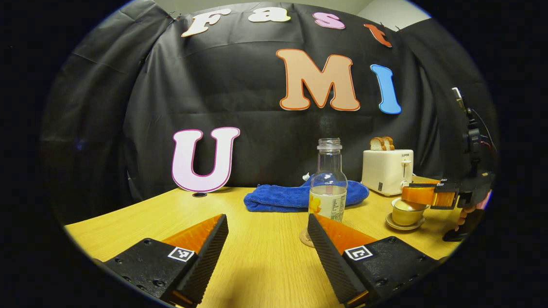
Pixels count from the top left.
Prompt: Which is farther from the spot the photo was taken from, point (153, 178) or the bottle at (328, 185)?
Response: point (153, 178)

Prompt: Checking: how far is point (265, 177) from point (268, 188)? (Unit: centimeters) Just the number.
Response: 12.5

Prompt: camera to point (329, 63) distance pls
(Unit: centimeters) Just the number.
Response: 54.4

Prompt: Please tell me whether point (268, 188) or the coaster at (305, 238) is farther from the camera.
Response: point (268, 188)

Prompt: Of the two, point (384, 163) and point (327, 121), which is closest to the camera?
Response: point (384, 163)

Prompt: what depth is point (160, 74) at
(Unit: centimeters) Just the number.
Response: 52.0

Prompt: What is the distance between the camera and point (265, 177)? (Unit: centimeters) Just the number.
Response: 57.4

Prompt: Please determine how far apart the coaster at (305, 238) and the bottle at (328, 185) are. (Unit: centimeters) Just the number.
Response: 11.8

